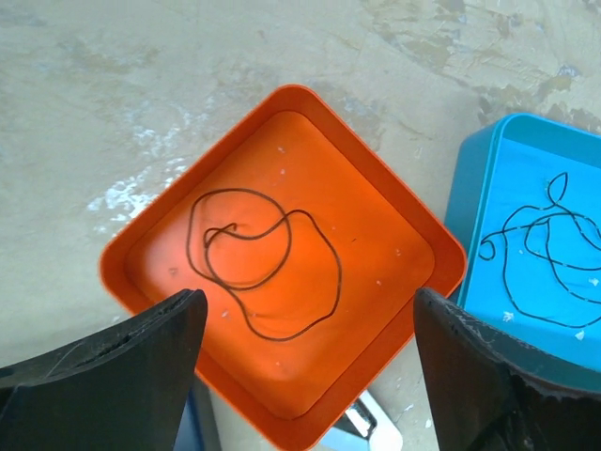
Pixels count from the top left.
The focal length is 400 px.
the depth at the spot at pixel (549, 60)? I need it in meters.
approximately 0.353 meters
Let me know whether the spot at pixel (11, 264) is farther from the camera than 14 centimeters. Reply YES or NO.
YES
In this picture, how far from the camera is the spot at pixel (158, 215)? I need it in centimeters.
approximately 29.5 centimeters
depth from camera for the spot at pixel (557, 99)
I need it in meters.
approximately 0.351 meters
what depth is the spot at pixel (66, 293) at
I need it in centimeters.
approximately 30.5 centimeters
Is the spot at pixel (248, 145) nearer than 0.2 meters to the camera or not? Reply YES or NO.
NO
